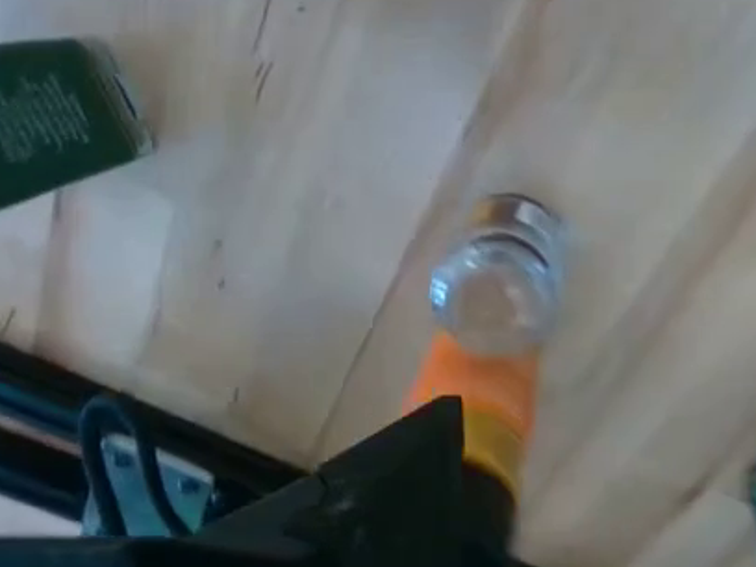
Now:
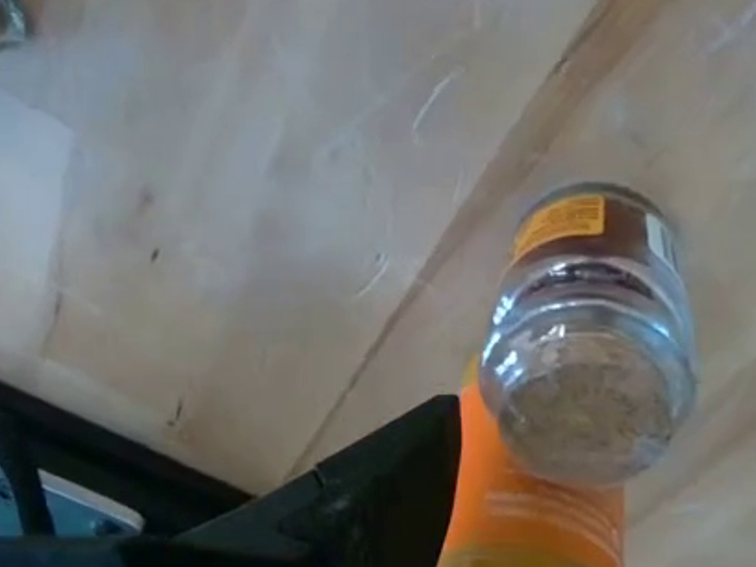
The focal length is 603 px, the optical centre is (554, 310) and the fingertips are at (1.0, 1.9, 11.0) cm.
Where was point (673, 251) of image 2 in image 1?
[551, 233]
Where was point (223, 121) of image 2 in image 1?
[268, 187]
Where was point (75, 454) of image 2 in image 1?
[160, 431]
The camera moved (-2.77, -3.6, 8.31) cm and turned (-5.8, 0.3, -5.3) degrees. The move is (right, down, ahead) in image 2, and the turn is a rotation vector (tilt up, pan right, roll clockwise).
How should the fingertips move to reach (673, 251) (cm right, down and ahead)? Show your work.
Match in image 1: (551, 233)
Lens distortion: small
With the camera's turn undone = (551, 233) rotated by (5.8, -0.3, 5.3) degrees = (558, 170)
Shift in x = 558 − 673 = -115 px
Pixels from centre = 558 − 554 = 4 px
Depth = (focal length × move right − pixels from centre × move ahead) ÷ shift = (603 × (-2.77) − 4 × 8.31) ÷ (-115) = (-1670.31 − 33.24) ÷ (-115) = -1703.55 ÷ (-115) = 14.8 cm
Right of the camera = (x − centre x) × depth ÷ focal length = (673 − 554) × 14.8 ÷ 603 = 2.9 cm
Down from the camera = (y − centre y) × depth ÷ focal length = (251 − 310) × 14.8 ÷ 603 = -1.4 cm
From the fingertips = (right, down, depth) − fingertips = (2.9, -1.4, 14.8) − (1.0, 1.9, 11.0) = (1.9, -3.3, 3.8) cm
Between the fingers? no
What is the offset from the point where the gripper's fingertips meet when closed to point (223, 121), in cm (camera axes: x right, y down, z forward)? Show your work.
Match in image 1: (268, 187)
Lens distortion: small
With the camera's turn undone = (268, 187) rotated by (5.8, -0.3, 5.3) degrees = (272, 94)
Shift in x = 272 − 223 = 49 px
Pixels from centre = 272 − 554 = -282 px
Depth = (focal length × move right − pixels from centre × move ahead) ÷ shift = (603 × (-2.77) − (-282) × 8.31) ÷ 49 = (-1670.31 − (-2343.42)) ÷ 49 = 673.11 ÷ 49 = 13.7 cm
Right of the camera = (x − centre x) × depth ÷ focal length = (223 − 554) × 13.7 ÷ 603 = -7.5 cm
Down from the camera = (y − centre y) × depth ÷ focal length = (121 − 310) × 13.7 ÷ 603 = -4.3 cm
From the fingertips = (right, down, depth) − fingertips = (-7.5, -4.3, 13.7) − (1.0, 1.9, 11.0) = (-8.5, -6.2, 2.7) cm
Between the fingers? no
